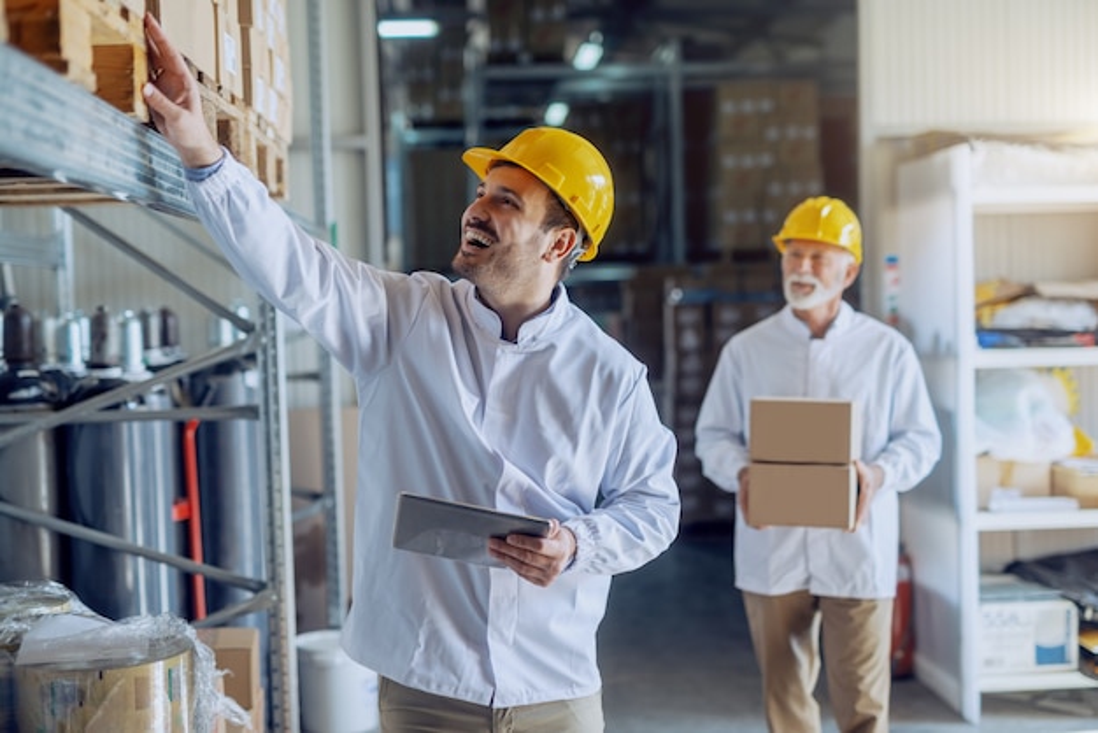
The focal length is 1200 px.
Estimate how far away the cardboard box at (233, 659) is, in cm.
392.6
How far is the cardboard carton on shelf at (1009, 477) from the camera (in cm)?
602.3
